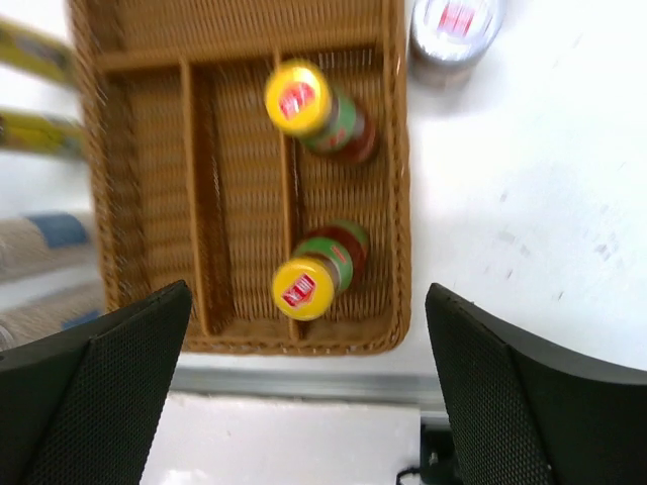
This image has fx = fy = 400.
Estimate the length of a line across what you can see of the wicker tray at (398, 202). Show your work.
True size ≈ 29.6 cm
Edge pixels: (91, 177), (409, 177)
Size in pixels = 409 - 91 = 318 px
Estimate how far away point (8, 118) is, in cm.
34.1
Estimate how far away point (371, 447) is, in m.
0.42
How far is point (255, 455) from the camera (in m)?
0.45
